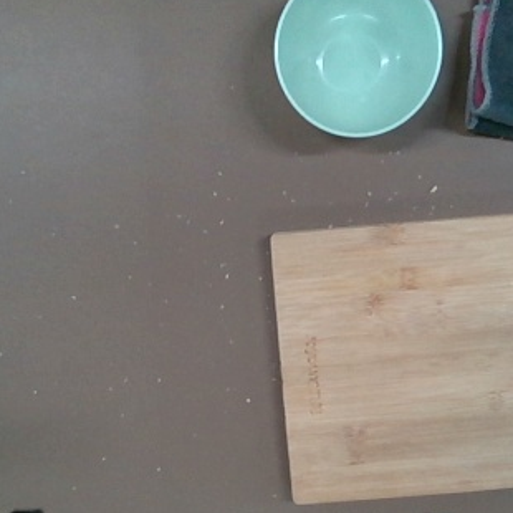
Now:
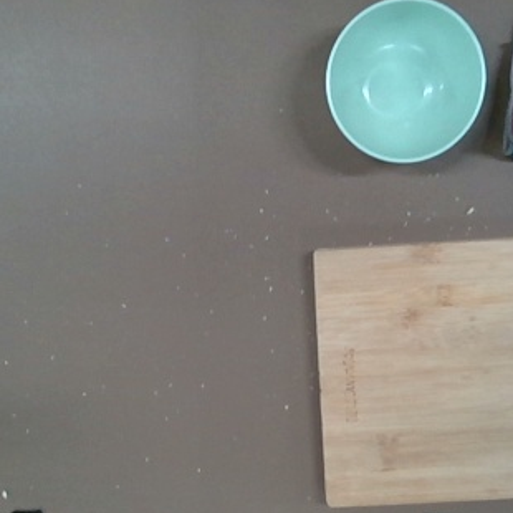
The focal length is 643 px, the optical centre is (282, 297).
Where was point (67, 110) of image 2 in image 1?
[6, 92]
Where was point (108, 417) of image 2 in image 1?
[61, 416]
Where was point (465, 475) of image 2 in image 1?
[437, 467]
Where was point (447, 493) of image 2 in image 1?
[419, 487]
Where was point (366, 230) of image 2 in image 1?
[325, 212]
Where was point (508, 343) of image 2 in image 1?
[477, 327]
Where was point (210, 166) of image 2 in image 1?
[160, 148]
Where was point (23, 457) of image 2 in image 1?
out of view
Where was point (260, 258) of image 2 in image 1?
[215, 244]
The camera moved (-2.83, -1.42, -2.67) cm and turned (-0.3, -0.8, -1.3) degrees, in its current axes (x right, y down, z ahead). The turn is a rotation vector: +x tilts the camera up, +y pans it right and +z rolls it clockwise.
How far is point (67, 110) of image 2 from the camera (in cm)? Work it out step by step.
In image 1: (6, 92)
Lens distortion: small
Without the rotation = (6, 92) rotated by (0.3, 0.8, 1.3) degrees = (21, 83)
Shift in x = 21 - 67 = -46 px
Pixels from centre = 21 - 282 = -261 px
Depth = (focal length * move right - pixels from centre * move ahead) / shift = (643 * (-2.83) - (-261) * (-2.67)) / (-46) = (-1819.69 - 696.87) / (-46) = -2516.56 / (-46) = 54.7 cm
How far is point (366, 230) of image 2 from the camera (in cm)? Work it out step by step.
In image 1: (325, 212)
Lens distortion: small
Without the rotation = (325, 212) rotated by (0.3, 0.8, 1.3) degrees = (336, 210)
Shift in x = 336 - 366 = -30 px
Pixels from centre = 336 - 282 = 54 px
Depth = (focal length * move right - pixels from centre * move ahead) / shift = (643 * (-2.83) - 54 * (-2.67)) / (-30) = (-1819.69 - (-144.18)) / (-30) = -1675.51 / (-30) = 55.9 cm
